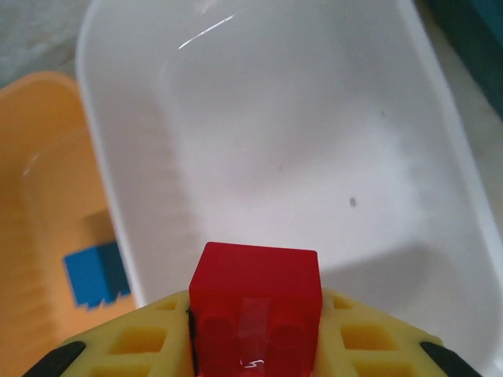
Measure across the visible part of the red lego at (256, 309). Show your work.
True size ≈ 2.9 cm
Opposite edges: (191, 309), (321, 309)
Size in the image = 321 − 191 = 130 px
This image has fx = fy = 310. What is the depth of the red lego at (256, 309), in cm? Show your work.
Depth = focal length × true size / size in the image = 310 × 2.9 / 130 = 6.9 cm
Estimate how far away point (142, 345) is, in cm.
6.5
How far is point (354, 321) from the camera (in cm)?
6.9
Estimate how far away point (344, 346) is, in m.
0.06
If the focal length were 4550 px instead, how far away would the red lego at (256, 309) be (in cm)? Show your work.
Depth = focal length × true size / size in the image = 4550 × 2.9 / 130 = 101.5 cm
